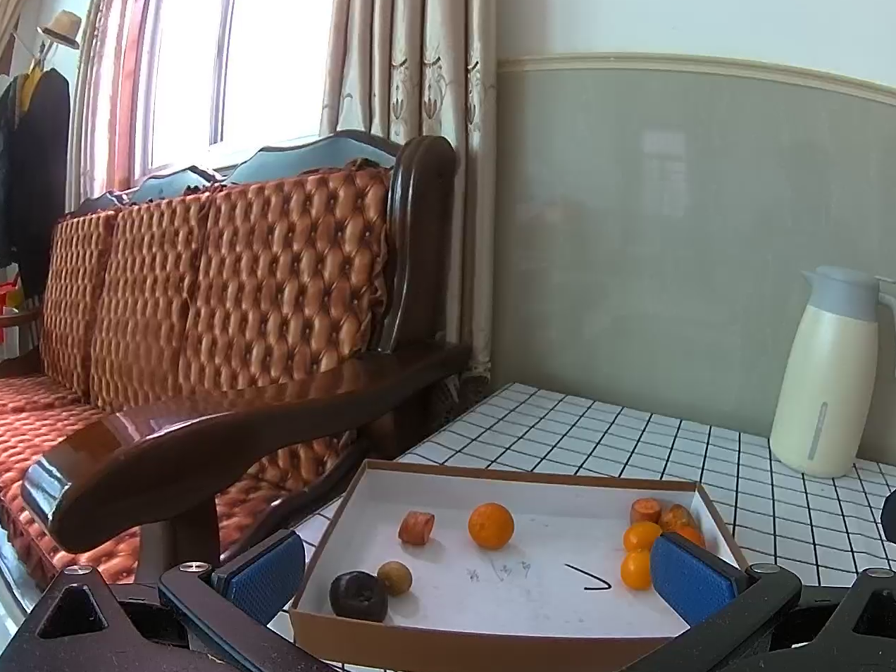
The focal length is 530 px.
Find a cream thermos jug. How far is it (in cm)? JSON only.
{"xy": [830, 371], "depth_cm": 55.1}
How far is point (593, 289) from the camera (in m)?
0.81
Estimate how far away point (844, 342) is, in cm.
53.5
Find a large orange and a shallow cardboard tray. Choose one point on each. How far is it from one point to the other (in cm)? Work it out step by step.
Large orange: pixel (489, 524), depth ≈ 43.8 cm
Shallow cardboard tray: pixel (508, 613), depth ≈ 37.8 cm
Difference across the image ≈ 5.9 cm
Depth difference = 43.8 - 37.8 = 6.0 cm
Distance = √(difference across the image² + depth difference²) = √(5.9² + 6.0²) = 8.4 cm
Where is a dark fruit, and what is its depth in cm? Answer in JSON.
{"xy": [356, 594], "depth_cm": 35.1}
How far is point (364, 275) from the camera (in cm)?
75.0
